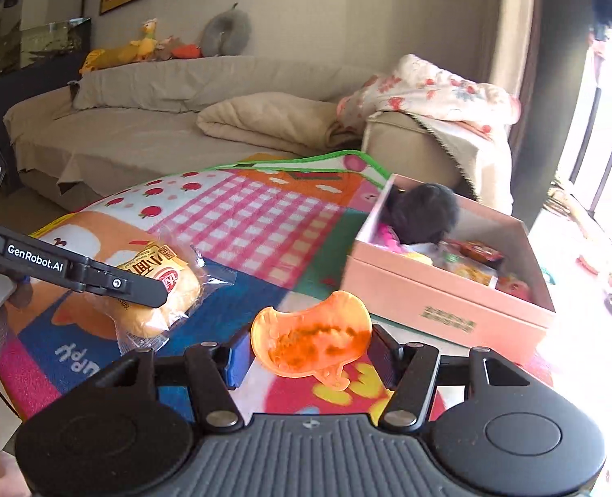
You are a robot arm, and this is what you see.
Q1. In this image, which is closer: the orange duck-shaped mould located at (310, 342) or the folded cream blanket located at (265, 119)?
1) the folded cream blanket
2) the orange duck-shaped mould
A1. 2) the orange duck-shaped mould

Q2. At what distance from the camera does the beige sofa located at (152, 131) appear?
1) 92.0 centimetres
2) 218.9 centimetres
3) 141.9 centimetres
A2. 1) 92.0 centimetres

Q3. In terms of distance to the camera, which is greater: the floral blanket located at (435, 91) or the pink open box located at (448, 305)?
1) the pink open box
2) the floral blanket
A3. 2) the floral blanket

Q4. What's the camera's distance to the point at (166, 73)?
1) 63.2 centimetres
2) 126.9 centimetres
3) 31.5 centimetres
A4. 2) 126.9 centimetres

